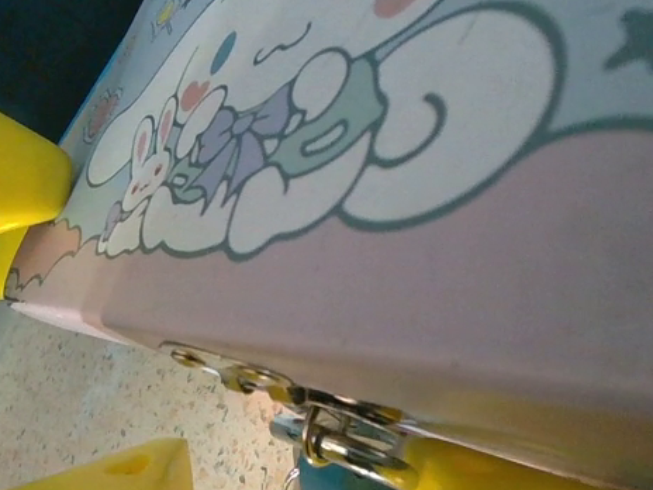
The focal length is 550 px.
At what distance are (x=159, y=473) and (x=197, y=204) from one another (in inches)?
1.48

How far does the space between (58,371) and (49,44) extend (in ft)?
1.495

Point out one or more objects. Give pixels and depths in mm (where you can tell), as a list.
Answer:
- lilac tin (511, 269): 33 mm
- small hasp (244, 376)

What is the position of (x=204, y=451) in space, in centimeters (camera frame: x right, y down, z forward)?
(-3.7, 6.3, 16.5)

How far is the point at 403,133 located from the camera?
0.150 ft

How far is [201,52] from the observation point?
0.094 metres

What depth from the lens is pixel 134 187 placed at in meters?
0.088

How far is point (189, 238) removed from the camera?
0.214 ft

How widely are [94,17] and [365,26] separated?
65.0 cm

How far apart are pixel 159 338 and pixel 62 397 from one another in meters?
0.230

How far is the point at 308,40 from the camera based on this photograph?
6.7cm

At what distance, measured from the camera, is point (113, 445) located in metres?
0.204

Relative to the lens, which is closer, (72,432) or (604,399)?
(604,399)

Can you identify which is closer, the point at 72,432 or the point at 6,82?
the point at 72,432

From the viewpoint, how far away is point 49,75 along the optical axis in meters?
0.599

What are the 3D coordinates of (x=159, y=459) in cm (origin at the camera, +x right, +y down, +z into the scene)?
(-2.4, 3.2, 7.8)

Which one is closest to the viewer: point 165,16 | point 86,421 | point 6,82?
point 165,16

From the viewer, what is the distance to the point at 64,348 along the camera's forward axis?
284mm
